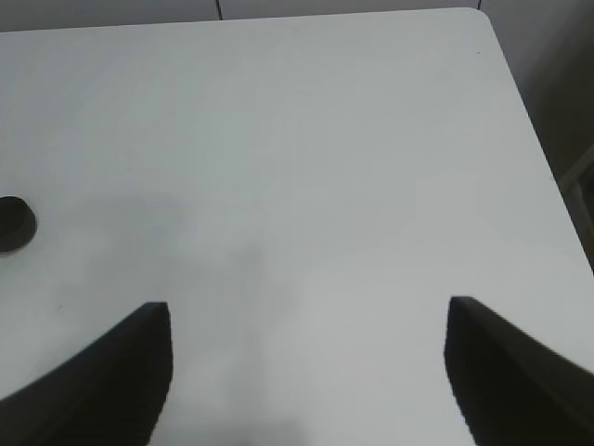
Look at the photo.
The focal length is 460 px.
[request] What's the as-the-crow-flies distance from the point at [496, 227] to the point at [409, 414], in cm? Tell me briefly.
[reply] Close to 17 cm.
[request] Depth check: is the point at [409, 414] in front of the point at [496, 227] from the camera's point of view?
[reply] yes
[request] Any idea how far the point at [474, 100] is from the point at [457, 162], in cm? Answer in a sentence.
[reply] It's about 8 cm.
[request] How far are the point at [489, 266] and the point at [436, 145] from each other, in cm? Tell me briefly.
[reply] Roughly 13 cm in a straight line.
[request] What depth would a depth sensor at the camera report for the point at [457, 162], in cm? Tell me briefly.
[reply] 43 cm or so.
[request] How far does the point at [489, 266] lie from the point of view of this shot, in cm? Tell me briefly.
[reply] 38 cm or so.
